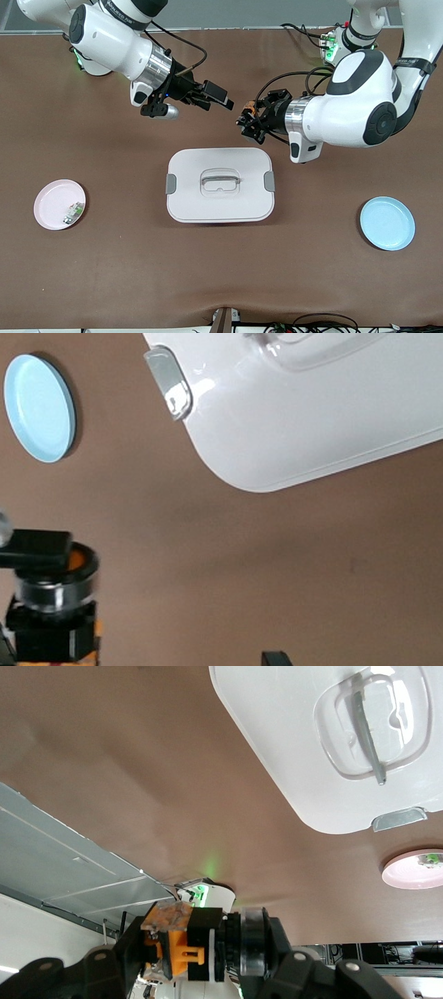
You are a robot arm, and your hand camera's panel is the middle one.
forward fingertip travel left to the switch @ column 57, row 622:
0.157 metres
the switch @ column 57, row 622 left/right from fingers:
0.054 metres to the left
